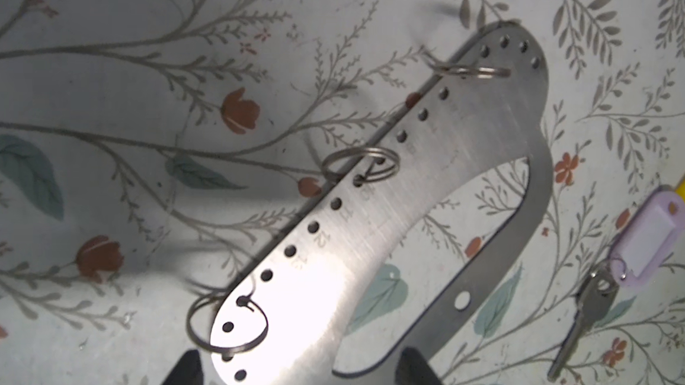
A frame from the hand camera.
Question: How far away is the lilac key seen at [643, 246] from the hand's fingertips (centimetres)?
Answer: Approx. 18.0 cm

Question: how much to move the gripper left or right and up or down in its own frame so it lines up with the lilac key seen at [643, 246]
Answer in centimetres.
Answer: 15.8 cm to the right; 3.4 cm down

